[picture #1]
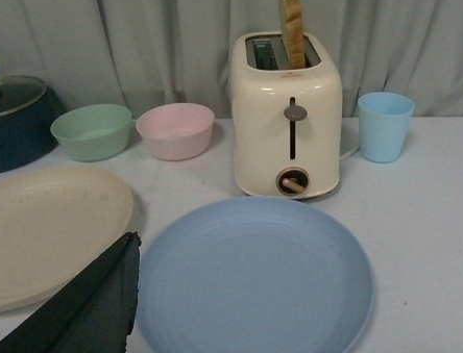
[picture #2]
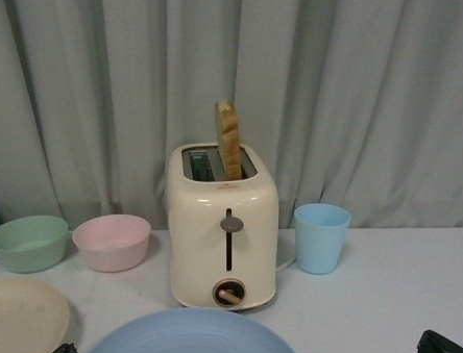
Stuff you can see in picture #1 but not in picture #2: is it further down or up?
down
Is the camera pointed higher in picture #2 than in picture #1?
yes
